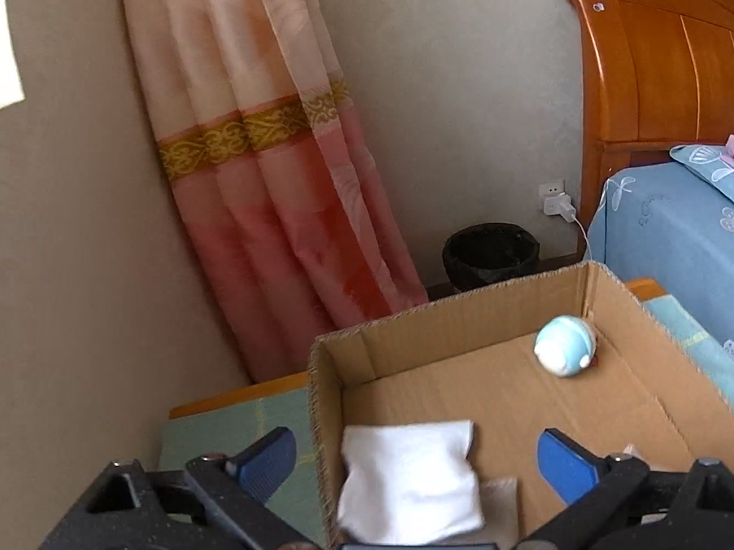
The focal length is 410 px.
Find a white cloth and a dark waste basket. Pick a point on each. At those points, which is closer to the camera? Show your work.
White cloth: at (408, 486), depth ≈ 25.7 cm
Dark waste basket: at (489, 254), depth ≈ 114.7 cm
Compare the depths: 25.7 < 114.7
Answer: white cloth
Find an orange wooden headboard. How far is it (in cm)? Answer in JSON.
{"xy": [695, 79], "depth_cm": 78.0}
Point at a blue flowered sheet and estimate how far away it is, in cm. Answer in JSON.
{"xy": [695, 254], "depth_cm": 68.1}
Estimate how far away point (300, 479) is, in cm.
30.6
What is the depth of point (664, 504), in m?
0.08
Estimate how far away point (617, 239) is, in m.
0.94
